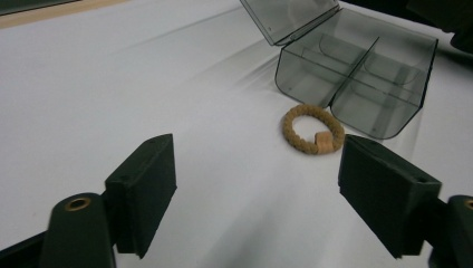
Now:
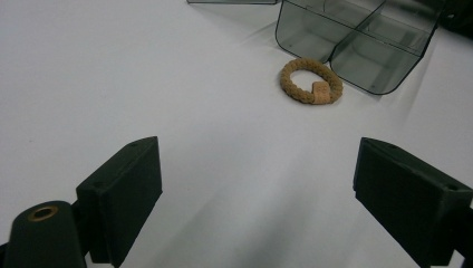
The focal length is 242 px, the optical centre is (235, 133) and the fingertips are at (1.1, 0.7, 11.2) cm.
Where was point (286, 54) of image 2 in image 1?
[287, 98]
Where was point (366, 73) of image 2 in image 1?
[366, 115]
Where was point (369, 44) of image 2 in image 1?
[366, 86]
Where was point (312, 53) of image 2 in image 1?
[312, 95]
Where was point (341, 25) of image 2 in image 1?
[335, 72]
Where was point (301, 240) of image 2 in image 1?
out of view
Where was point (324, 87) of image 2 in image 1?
[327, 137]
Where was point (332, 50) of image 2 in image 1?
[333, 96]
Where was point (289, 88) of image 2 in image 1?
[292, 139]
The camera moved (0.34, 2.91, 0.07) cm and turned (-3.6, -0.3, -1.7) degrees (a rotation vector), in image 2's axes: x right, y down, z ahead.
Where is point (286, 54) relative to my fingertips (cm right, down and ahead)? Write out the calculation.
Match in image 1: (287, 98)
Lens distortion: small
Corrected for the turn = (287, 98) rotated by (3.6, 0.3, 1.7) degrees = (290, 84)
Parallax in y = 84 - 54 = 30 px
Pixels from centre = 84 - 133 = -49 px
Depth = (focal length * move down - pixels from centre * move ahead) / parallax = (242 * 2.91 - (-49) * 0.07) / 30 = (704.22 - (-3.43)) / 30 = 707.65 / 30 = 23.6 cm
Right of the camera = (x - centre x) * depth / focal length = (286 - 235) * 23.6 / 242 = 5.0 cm
Down from the camera = (y - centre y) * depth / focal length = (54 - 133) * 23.6 / 242 = -7.7 cm
From the fingertips = (right, down, depth) - fingertips = (5.0, -7.7, 23.6) - (1.1, 0.7, 11.2) = (3.9, -8.4, 12.4) cm
If I closed now, would that point be between the fingertips? no
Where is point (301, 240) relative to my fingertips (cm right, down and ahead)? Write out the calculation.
Match in image 1: out of view, so can't triangulate
Depth by eye ≈ 12.1 cm
Right of the camera = (x - centre x) * depth / focal length = (301 - 235) * 12.1 / 242 = 3.3 cm
Down from the camera = (y - centre y) * depth / focal length = (240 - 133) * 12.1 / 242 = 5.4 cm
From the fingertips = (right, down, depth) - fingertips = (3.3, 5.4, 12.1) - (1.1, 0.7, 11.2) = (2.2, 4.7, 0.9) cm
If I closed now, would that point be between the fingertips? no
